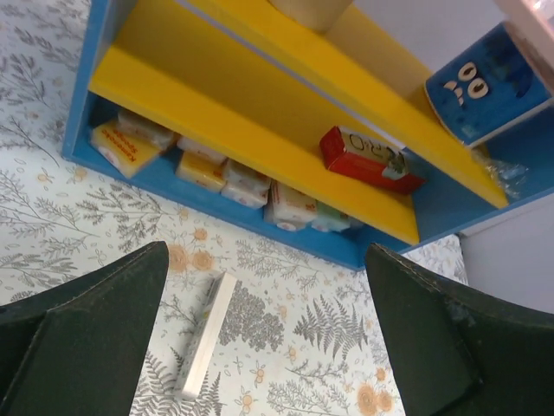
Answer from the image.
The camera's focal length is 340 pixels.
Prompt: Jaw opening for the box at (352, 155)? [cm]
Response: 6.0 cm

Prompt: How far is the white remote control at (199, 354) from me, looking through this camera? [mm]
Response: 372 mm

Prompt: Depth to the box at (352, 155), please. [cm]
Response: 45.0 cm

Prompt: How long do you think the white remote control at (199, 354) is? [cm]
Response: 14.6 cm

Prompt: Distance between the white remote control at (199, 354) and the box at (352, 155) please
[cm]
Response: 30.8 cm

